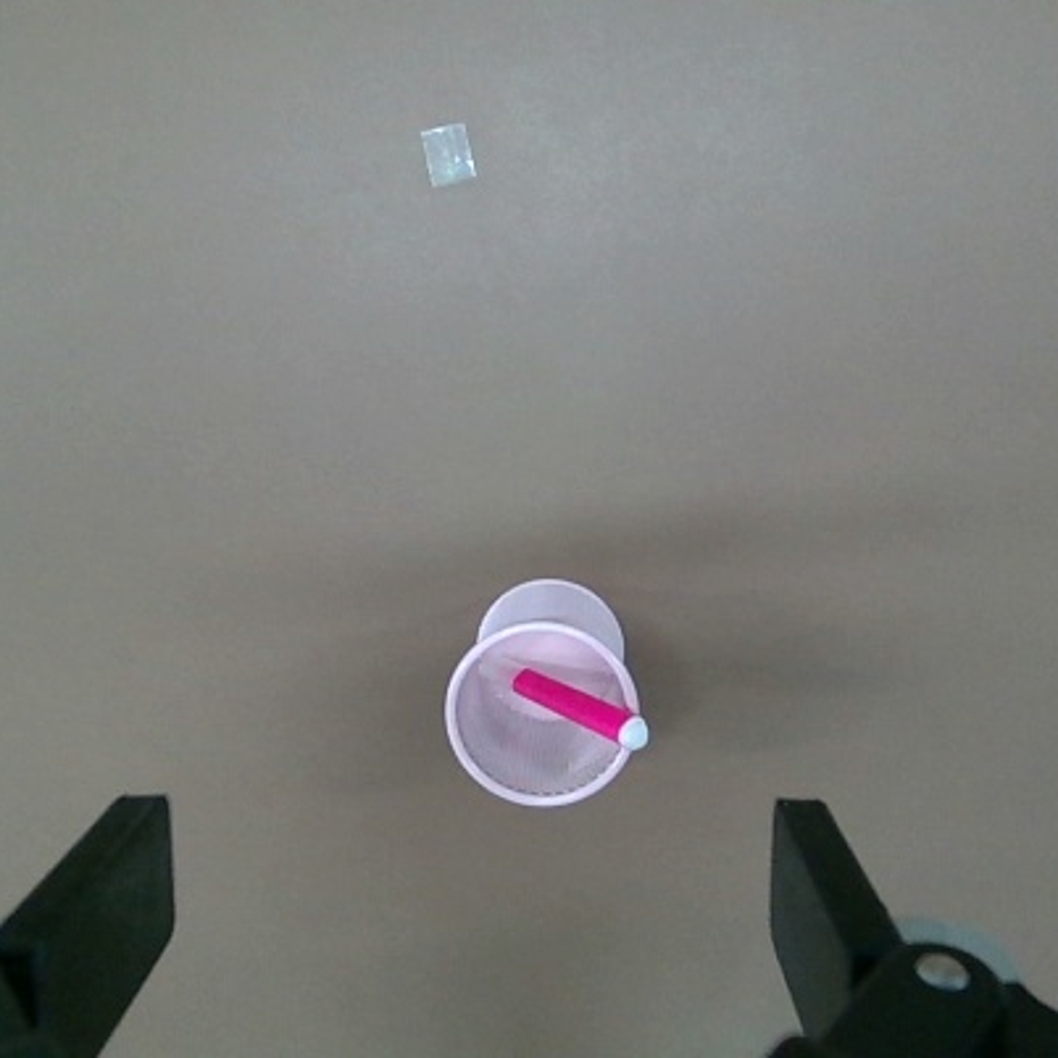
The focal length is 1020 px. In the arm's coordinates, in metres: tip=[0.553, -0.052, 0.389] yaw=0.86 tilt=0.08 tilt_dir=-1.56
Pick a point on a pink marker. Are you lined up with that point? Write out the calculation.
Pink marker: pixel (622, 727)
Where the gripper would land: (565, 448)
Error right in the image ≈ 0.029 m
Error up in the image ≈ -0.110 m
Image right, in the arm's axes = (cos(yaw), sin(yaw)) = (cos(0.86), sin(0.86)) = (0.652, 0.758)
Image up, in the arm's axes = (-sin(yaw), cos(yaw)) = (-0.758, 0.652)
Move = error right * image right + error up * image up = 0.029 * (0.652, 0.758) + (-0.110) * (-0.758, 0.652) = (0.102, -0.050) m
New position = tip + move = (0.553, -0.052) + (0.102, -0.050) = (0.655, -0.102) m
Distance to move = sqrt(0.102^2 + (-0.050)^2) = 0.114 m
Lined up (within 0.02 m)? 0.114 >= 0.02, so no
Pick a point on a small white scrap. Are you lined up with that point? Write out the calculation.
Small white scrap: pixel (446, 143)
Where the gripper would land: (565, 448)
Error right in the image ≈ -0.061 m
Error up in the image ≈ 0.164 m
Image right, in the arm's axes = (cos(yaw), sin(yaw)) = (cos(0.86), sin(0.86)) = (0.652, 0.758)
Image up, in the arm's axes = (-sin(yaw), cos(yaw)) = (-0.758, 0.652)
Move = error right * image right + error up * image up = -0.061 * (0.652, 0.758) + 0.164 * (-0.758, 0.652) = (-0.164, 0.061) m
New position = tip + move = (0.553, -0.052) + (-0.164, 0.061) = (0.389, 0.009) m
Distance to move = sqrt((-0.164)^2 + 0.061^2) = 0.175 m
Lined up (within 0.02 m)? 0.175 >= 0.02, so no
